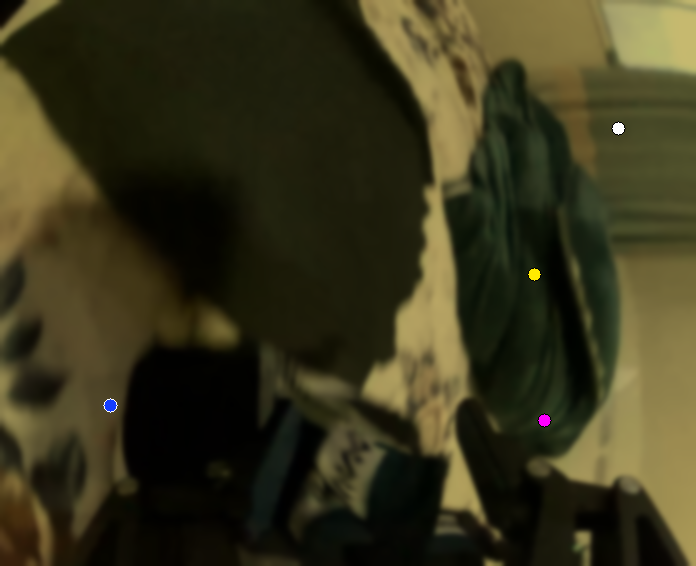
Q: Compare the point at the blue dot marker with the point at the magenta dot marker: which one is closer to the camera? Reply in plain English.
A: The point at the blue dot marker is closer.
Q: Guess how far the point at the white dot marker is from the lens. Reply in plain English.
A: About 79.9 cm from the camera.
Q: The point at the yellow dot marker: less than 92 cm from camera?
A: Yes.
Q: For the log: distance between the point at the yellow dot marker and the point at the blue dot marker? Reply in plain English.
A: I'd say 47.9 cm.
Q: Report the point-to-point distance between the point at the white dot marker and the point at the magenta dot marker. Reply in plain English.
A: approx 109.9 cm
